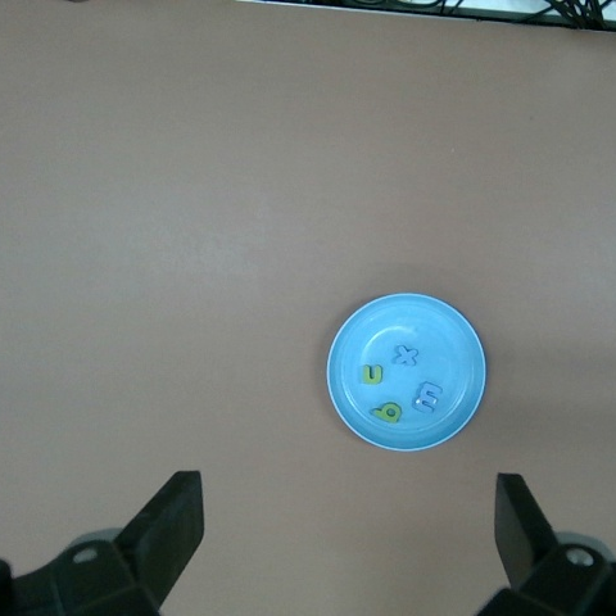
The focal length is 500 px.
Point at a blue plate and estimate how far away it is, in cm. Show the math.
Location: (460, 338)
Edges: (326, 372), (485, 372)
Span in the image = 485 − 326 = 159 px
Physical span ≈ 20.1 cm
Depth = focal length × physical span ÷ span in the image = 500 × 20.1 ÷ 159 = 63.2 cm
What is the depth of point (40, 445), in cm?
64.3
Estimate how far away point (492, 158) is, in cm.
64.5
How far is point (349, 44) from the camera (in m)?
0.634
